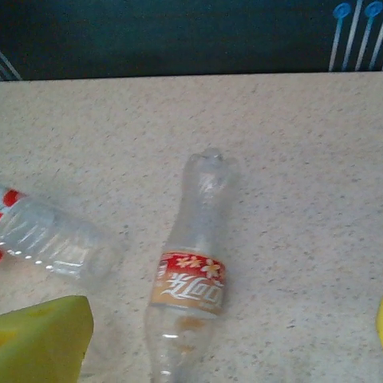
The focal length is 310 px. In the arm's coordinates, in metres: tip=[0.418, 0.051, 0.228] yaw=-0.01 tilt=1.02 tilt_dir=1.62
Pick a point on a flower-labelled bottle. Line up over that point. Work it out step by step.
Flower-labelled bottle: at (189, 283)
Going straight down, the gripper lands at: (256, 361)
Offset right in the picture ~ -0.050 m
Offset up in the picture ~ 0.054 m
Picture right, in the arm's axes = (cos(yaw), sin(yaw)) = (cos(-0.01), sin(-0.01)) = (1.000, -0.010)
Picture up, in the arm's axes = (-sin(yaw), cos(yaw)) = (0.010, 1.000)
Move = offset right * picture right + offset up * picture up = -0.050 * (1.000, -0.010) + 0.054 * (0.010, 1.000) = (-0.049, 0.054) m
New position = tip + move = (0.418, 0.051) + (-0.049, 0.054) = (0.369, 0.105) m
Length of the move = sqrt((-0.049)**2 + 0.054**2) = 0.073 m
Lined up to begin with (within 0.02 m)? 0.073 >= 0.02, so no
